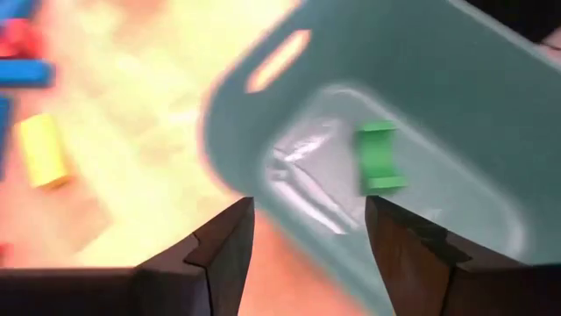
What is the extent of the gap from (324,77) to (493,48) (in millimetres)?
135

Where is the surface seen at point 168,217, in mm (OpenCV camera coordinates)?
(-106, 54, 266)

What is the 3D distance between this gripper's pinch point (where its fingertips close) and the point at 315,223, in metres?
0.161

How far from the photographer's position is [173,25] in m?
0.320

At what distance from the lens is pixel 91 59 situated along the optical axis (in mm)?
310

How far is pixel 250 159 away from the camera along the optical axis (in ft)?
0.865

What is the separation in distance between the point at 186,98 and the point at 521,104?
29.0cm

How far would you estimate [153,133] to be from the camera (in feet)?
0.943

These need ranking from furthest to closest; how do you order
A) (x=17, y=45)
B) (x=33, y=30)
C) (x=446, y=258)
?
(x=33, y=30)
(x=17, y=45)
(x=446, y=258)

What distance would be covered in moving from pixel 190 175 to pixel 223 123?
10.5 cm

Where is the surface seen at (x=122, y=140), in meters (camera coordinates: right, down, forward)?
(-0.162, -0.019, 0.286)

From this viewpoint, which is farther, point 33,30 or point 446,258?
point 33,30

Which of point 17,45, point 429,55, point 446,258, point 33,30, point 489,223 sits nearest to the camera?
point 446,258

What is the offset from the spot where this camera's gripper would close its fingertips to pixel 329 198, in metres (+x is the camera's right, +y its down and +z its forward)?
(0.034, 0.019, 0.160)

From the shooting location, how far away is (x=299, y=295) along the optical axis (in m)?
0.248

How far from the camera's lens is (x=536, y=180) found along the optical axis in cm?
23.4

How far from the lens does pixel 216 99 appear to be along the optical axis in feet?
0.569

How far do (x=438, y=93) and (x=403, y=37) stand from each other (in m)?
0.059

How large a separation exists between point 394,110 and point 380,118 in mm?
17

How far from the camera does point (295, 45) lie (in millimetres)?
311

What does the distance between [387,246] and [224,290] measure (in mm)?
49

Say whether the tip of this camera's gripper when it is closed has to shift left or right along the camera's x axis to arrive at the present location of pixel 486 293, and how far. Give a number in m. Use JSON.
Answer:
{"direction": "right", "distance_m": 0.026}

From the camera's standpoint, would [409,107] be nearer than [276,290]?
No

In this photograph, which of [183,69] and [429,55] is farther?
[183,69]

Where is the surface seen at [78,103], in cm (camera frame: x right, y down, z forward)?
(-21.5, -5.9, 29.7)

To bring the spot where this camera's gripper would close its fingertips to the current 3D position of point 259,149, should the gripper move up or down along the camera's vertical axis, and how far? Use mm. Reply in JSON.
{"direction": "up", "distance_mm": 28}

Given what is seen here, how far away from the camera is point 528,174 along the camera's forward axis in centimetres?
23.6
